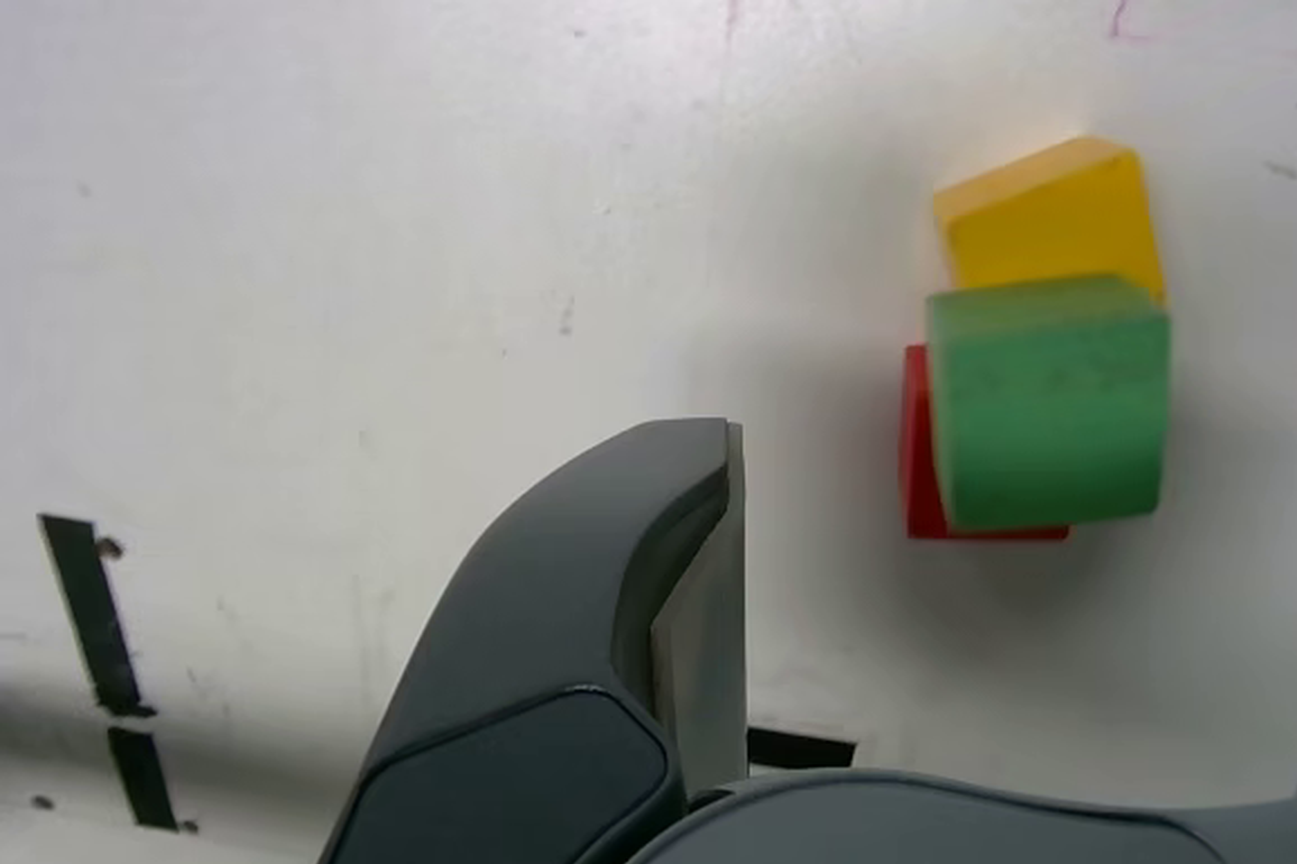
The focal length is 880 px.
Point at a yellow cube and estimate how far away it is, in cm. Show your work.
Position in the image: (1055, 216)
Edges: (933, 204), (1150, 221)
Apparent size = √((1150 - 933)² + (221 - 204)²) = 218 px
True size ≈ 4.7 cm
Depth = focal length · true size / apparent size = 880 · 4.7 / 218 = 19.0 cm
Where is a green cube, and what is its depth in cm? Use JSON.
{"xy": [1051, 398], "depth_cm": 16.1}
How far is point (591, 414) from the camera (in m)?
0.259
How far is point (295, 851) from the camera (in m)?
0.376
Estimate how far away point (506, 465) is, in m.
0.271
